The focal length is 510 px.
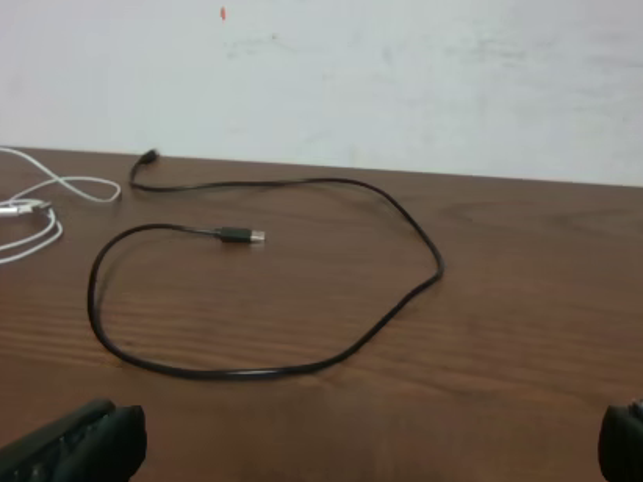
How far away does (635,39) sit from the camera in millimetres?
499

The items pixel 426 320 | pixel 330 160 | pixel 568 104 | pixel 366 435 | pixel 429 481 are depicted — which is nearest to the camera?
pixel 429 481

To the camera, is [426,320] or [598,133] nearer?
[426,320]

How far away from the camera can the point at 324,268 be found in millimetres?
436

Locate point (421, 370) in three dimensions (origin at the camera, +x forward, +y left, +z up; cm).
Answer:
(33.0, -6.7, -8.5)

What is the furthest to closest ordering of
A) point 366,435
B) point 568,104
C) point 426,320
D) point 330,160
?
point 330,160 → point 568,104 → point 426,320 → point 366,435

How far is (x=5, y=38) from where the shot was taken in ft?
2.02

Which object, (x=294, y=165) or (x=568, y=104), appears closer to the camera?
(x=568, y=104)

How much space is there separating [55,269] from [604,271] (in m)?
0.47

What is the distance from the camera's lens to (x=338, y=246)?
0.47 m

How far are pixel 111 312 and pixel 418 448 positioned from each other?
0.796 ft

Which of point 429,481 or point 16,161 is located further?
point 16,161

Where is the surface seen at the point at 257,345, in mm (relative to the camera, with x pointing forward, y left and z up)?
(354, 43, -71)

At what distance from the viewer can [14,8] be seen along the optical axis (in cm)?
59.7

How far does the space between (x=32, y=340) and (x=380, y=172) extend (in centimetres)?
39.1

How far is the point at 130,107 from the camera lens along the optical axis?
632 millimetres

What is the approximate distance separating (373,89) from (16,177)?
0.41 m

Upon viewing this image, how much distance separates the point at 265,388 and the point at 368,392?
0.06m

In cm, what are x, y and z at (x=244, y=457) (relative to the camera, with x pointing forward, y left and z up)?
(27.8, 4.1, -11.7)

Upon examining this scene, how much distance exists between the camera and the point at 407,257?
449 millimetres

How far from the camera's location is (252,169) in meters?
0.62

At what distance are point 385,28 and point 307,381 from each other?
38.8 centimetres

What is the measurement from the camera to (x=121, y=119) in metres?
0.64
